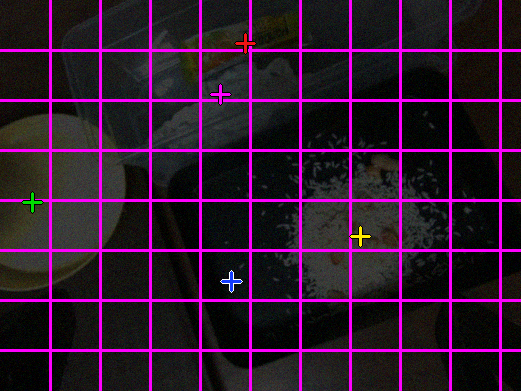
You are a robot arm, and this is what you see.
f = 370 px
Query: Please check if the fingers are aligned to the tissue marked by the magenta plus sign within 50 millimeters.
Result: Yes
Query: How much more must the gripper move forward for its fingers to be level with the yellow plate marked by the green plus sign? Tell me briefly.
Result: Estimated 291 millimeters.
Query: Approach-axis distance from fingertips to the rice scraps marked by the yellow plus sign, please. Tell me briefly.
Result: That'd be 223 millimeters.
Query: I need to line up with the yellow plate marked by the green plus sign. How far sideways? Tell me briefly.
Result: 245 millimeters to the left or so.
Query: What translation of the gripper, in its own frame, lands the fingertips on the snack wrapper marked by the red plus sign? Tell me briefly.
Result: That's 7 millimeters to the left, 51 millimeters up and 322 millimeters forward.
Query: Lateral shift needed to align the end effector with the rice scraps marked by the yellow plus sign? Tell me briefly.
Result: For the rice scraps marked by the yellow plus sign: 102 millimeters to the right.
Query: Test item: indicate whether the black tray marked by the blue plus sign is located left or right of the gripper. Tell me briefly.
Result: Hmm, left.
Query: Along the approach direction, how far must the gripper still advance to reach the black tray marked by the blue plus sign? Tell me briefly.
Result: 217 millimeters or so.
